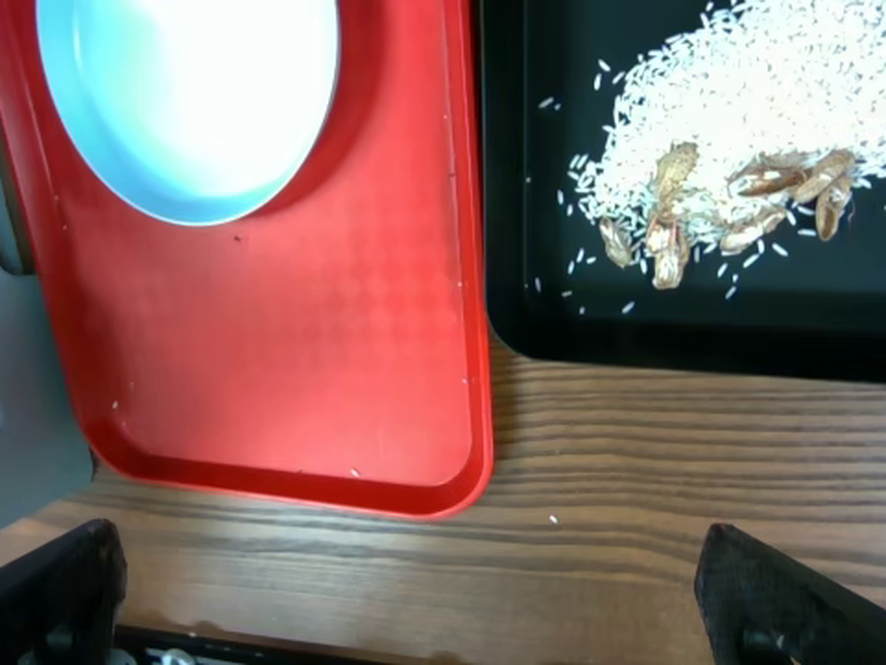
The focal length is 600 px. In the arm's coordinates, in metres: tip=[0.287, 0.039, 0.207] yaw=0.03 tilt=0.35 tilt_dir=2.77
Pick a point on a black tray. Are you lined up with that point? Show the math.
Black tray: at (877, 307)
Where the gripper would land: (554, 281)
Error right in the picture: about 0.133 m
Error up in the picture: about -0.001 m
Picture right, in the arm's axes = (cos(yaw), sin(yaw)) = (cos(0.03), sin(0.03)) = (1.000, 0.030)
Picture up, in the arm's axes = (-sin(yaw), cos(yaw)) = (-0.030, 1.000)
Move = error right * picture right + error up * picture up = 0.133 * (1.000, 0.030) + (-0.001) * (-0.030, 1.000) = (0.133, 0.003) m
Target = tip + move = (0.287, 0.039) + (0.133, 0.003) = (0.420, 0.042) m
Length of the move = sqrt(0.133^2 + 0.003^2) = 0.133 m
Lined up (within 0.02 m)? 0.133 >= 0.02, so no
